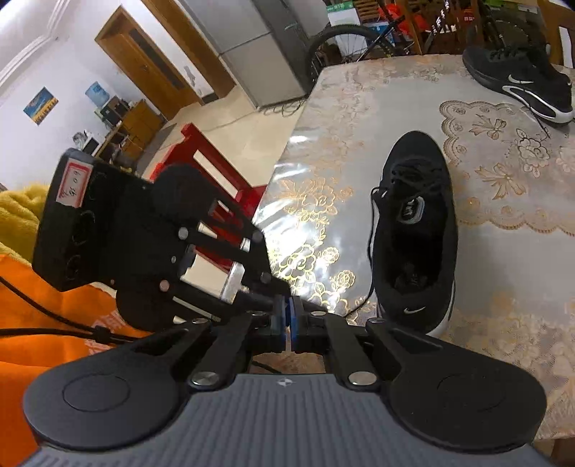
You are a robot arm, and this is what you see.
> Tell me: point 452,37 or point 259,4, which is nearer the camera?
Point 452,37, by the look of it.
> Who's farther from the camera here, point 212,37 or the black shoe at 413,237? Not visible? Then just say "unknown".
point 212,37
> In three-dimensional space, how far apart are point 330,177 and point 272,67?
Close to 1.84 meters.
